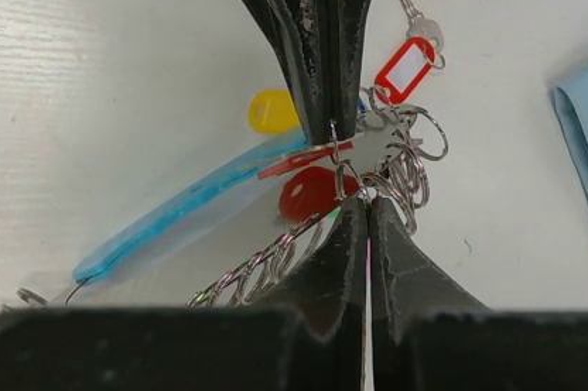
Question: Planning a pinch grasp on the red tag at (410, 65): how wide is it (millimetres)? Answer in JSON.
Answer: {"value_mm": 21}

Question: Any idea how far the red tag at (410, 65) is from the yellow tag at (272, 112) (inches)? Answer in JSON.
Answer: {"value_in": 3.5}

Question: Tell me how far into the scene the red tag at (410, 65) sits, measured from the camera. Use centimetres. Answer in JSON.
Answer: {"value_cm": 32.5}

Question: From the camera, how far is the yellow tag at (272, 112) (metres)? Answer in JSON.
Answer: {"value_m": 0.283}

